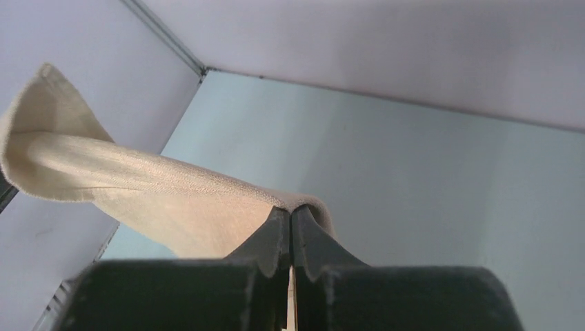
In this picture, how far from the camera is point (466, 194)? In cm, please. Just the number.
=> 51.0
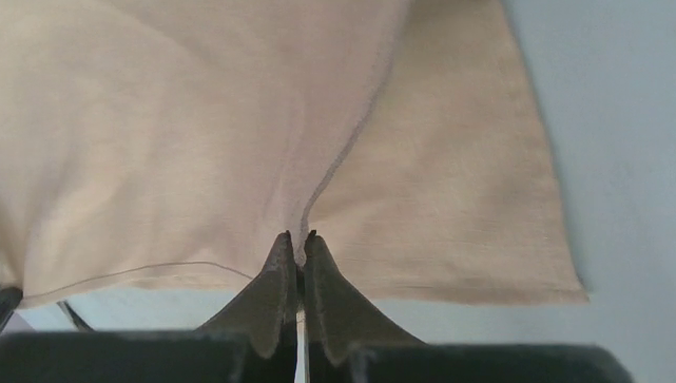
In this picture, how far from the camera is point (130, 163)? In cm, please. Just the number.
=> 29.0
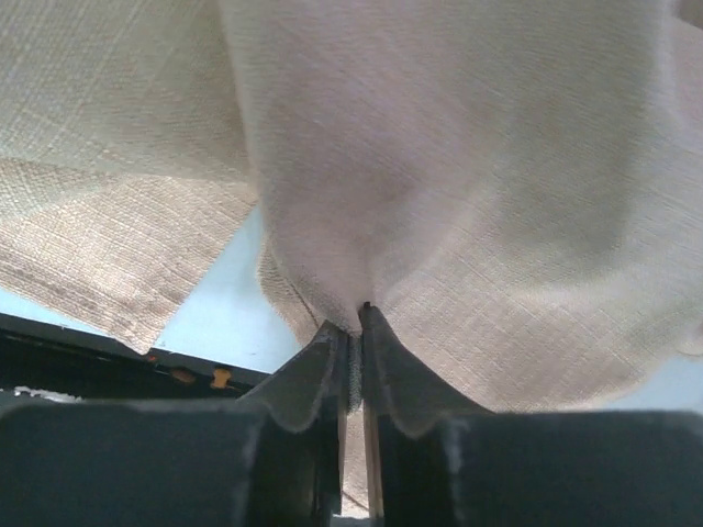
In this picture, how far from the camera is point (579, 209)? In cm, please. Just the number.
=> 12.8
